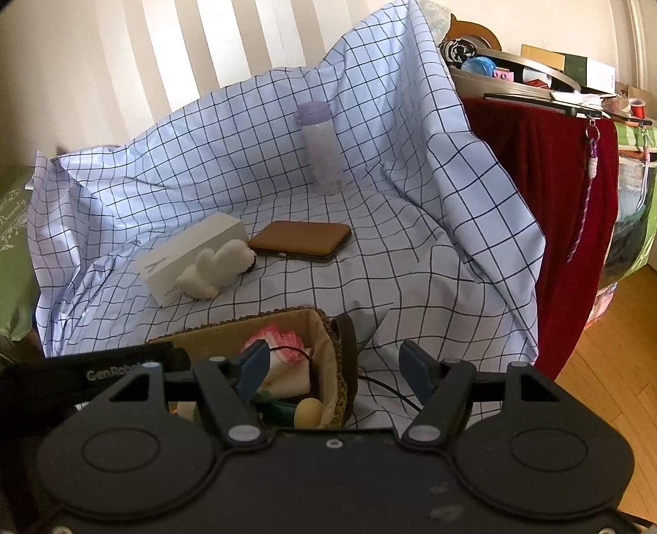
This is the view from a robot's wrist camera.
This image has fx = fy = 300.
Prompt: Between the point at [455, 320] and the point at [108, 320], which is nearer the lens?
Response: For the point at [108, 320] versus the point at [455, 320], closer to the camera is the point at [455, 320].

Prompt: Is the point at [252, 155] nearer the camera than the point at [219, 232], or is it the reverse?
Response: In this photo, of the point at [252, 155] and the point at [219, 232], the one closer to the camera is the point at [219, 232].

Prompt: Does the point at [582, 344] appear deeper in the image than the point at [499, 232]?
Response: yes

